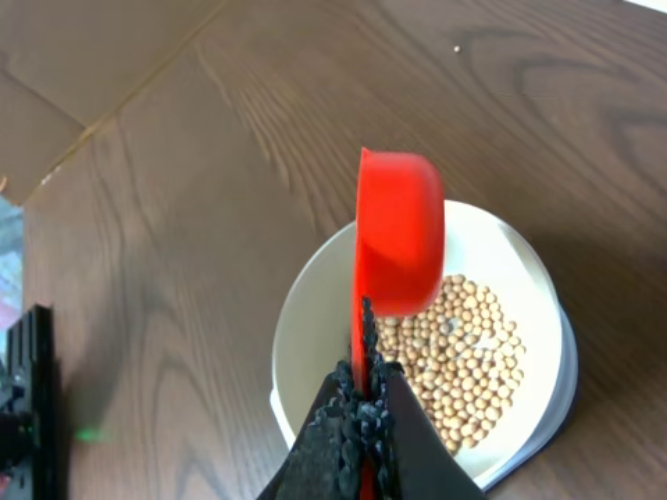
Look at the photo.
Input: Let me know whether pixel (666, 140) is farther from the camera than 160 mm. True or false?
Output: True.
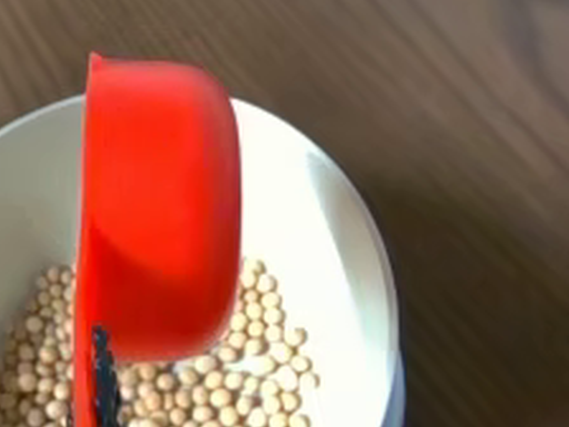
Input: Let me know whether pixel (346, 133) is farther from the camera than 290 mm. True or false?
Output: True.
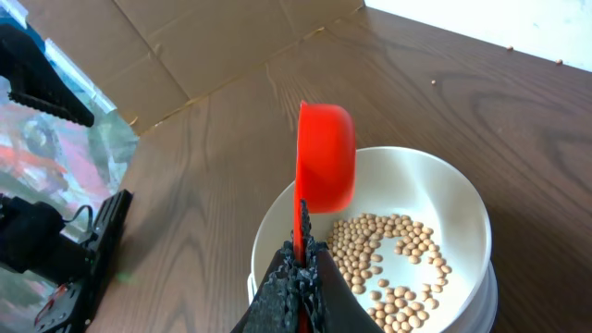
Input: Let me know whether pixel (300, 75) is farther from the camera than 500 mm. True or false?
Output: True.
